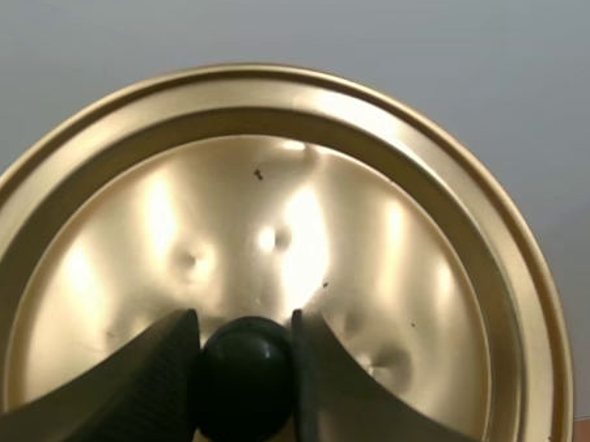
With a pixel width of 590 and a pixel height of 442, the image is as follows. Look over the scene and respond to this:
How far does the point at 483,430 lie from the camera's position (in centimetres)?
14.4

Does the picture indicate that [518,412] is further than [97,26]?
No

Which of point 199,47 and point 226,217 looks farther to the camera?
point 199,47

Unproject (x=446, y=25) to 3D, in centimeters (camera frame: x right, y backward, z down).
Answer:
(11.5, -37.7, -14.8)

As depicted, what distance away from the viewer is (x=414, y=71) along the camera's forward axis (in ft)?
1.288

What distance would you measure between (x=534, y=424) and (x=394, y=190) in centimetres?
7.5

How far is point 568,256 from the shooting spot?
51.1 centimetres

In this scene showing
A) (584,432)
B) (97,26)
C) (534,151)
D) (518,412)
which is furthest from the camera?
(584,432)

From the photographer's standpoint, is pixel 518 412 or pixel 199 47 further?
pixel 199 47

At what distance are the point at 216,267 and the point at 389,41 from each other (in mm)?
288

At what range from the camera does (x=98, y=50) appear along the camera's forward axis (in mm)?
359

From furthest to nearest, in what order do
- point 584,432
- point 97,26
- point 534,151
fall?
point 584,432, point 534,151, point 97,26

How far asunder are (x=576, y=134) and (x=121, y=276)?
425 mm

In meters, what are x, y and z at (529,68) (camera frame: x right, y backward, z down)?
(0.189, -0.403, -0.124)

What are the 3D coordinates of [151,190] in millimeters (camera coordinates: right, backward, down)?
(-44, -156, -10)

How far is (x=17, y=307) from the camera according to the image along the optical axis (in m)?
0.148

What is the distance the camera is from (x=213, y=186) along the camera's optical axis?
15.6 cm

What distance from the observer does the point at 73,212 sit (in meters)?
0.154

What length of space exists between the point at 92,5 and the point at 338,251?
29.2 cm

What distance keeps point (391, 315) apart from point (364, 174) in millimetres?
43

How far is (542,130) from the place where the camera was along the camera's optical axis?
433 mm

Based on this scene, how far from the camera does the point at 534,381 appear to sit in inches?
5.42

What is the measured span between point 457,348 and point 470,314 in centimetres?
1.1
